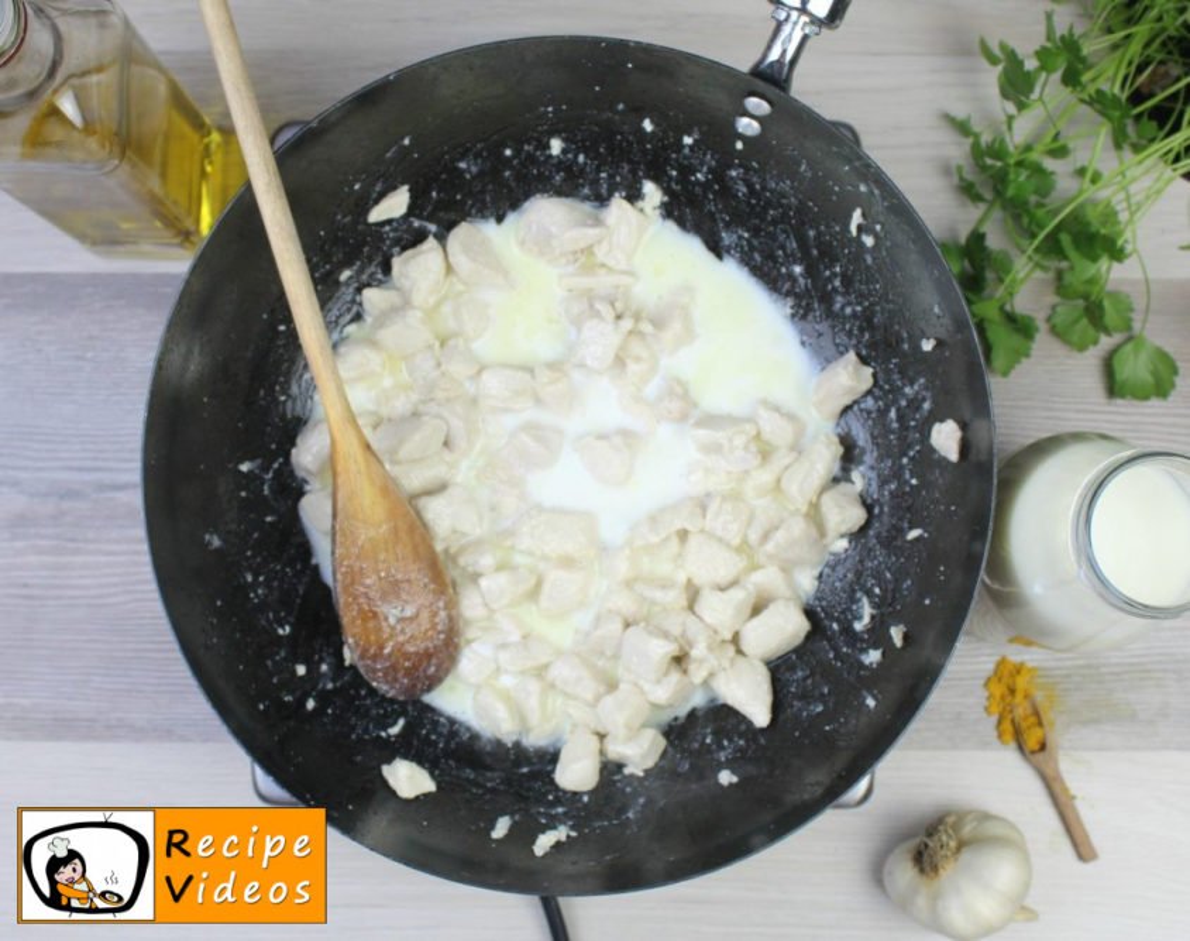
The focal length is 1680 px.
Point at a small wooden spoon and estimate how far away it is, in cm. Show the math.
Position in the image: (1053, 779)
Edges: (1020, 703), (1090, 861)
Apparent size = √((1090 − 1020)² + (861 − 703)²) = 173 px
Actual size ≈ 6.6 cm
Distance from the camera = focal length × actual size ÷ apparent size = 1680 × 6.6 ÷ 173 = 64.1 cm
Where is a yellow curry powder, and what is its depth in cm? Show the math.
Position in the image: (1011, 696)
Edges: (1003, 658), (1027, 749)
Apparent size = √((1027 − 1003)² + (749 − 658)²) = 94 px
Actual size ≈ 3.6 cm
Distance from the camera = focal length × actual size ÷ apparent size = 1680 × 3.6 ÷ 94 = 64.3 cm
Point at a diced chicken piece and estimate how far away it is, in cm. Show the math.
Position in the image: (557, 533)
Edges: (513, 532), (598, 538)
Apparent size = √((598 − 513)² + (538 − 532)²) = 85 px
Actual size ≈ 3.2 cm
Distance from the camera = focal length × actual size ÷ apparent size = 1680 × 3.2 ÷ 85 = 63.2 cm
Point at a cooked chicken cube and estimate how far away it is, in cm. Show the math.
Position in the image: (774, 631)
Edges: (743, 651), (804, 611)
Apparent size = √((804 − 743)² + (651 − 611)²) = 73 px
Actual size ≈ 2.7 cm
Distance from the camera = focal length × actual size ÷ apparent size = 1680 × 2.7 ÷ 73 = 62.1 cm
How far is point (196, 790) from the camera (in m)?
0.649
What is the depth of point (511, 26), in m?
0.659
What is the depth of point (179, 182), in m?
0.630
